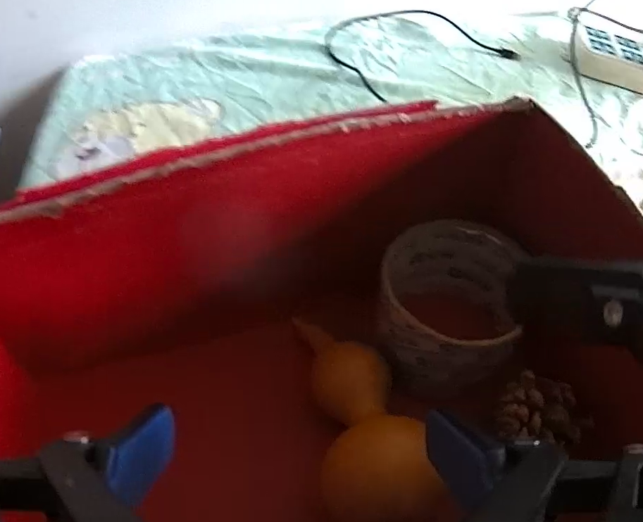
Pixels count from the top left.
Query: What's the depth of point [460, 373] in this frame?
(a) 8 cm
(b) 5 cm
(c) 24 cm
(d) 14 cm
Result: c
Query: In terms of distance to the camera, which is greater: point [327, 97] or point [365, 267]?
(a) point [327, 97]
(b) point [365, 267]
Result: a
Query: How far would I have to move to get from point [485, 79] to point [189, 468] in a straight line?
(a) 45 cm
(b) 21 cm
(c) 30 cm
Result: a
Query: What's the depth to point [189, 468]?
(a) 24 cm
(b) 12 cm
(c) 6 cm
(d) 3 cm
Result: a
Query: I need to know if point [67, 290] is closer than 11 cm to the camera.
(a) No
(b) Yes
Result: a
